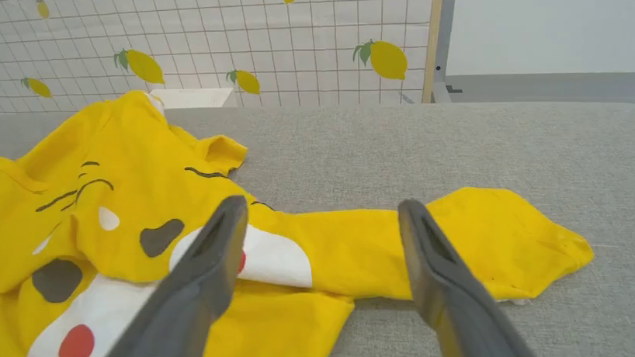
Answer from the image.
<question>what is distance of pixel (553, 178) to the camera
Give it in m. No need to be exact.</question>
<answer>Approximately 0.28m</answer>
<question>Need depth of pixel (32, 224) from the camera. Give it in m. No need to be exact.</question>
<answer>Approximately 0.25m</answer>
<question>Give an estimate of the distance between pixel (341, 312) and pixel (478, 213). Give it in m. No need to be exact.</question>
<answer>Approximately 0.10m</answer>
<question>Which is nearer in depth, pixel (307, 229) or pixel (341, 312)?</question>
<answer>Pixel (341, 312)</answer>
